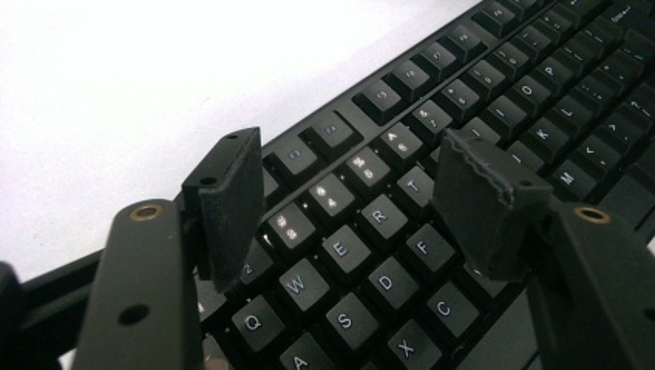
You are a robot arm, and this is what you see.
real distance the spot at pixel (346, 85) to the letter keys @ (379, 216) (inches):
3.3
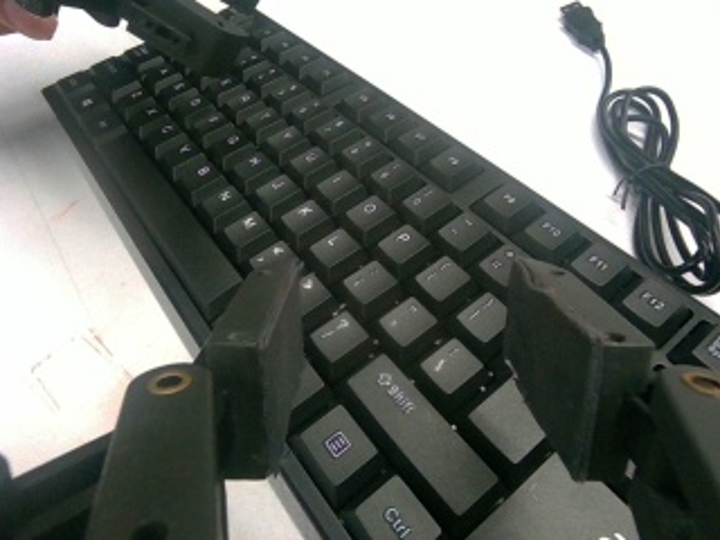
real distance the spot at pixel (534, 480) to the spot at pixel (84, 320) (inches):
6.3
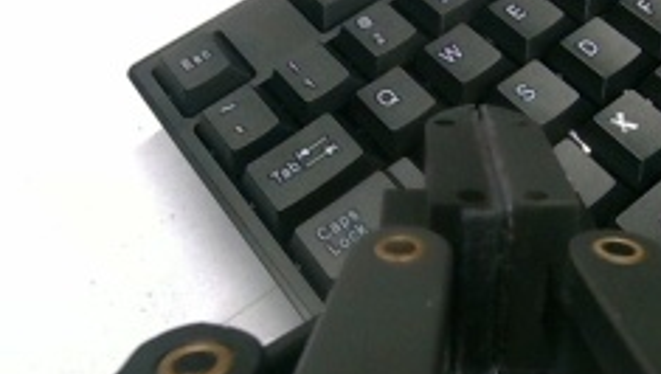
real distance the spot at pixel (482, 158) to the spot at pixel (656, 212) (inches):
2.0
